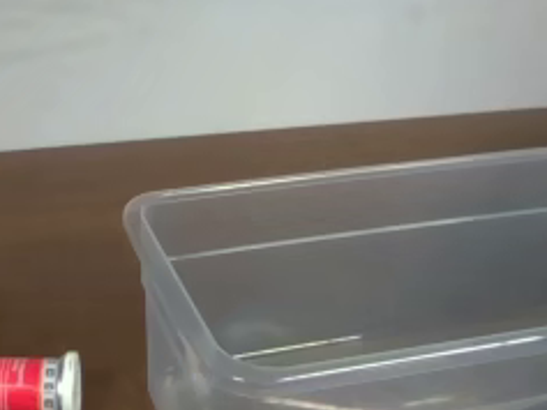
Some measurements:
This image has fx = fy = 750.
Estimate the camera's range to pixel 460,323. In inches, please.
~17.6 inches
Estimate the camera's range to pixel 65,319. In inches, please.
~16.0 inches
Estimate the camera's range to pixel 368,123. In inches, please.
~28.5 inches
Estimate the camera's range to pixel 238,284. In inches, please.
~14.4 inches
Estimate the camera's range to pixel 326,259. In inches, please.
~15.0 inches
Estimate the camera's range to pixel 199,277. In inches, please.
~13.8 inches
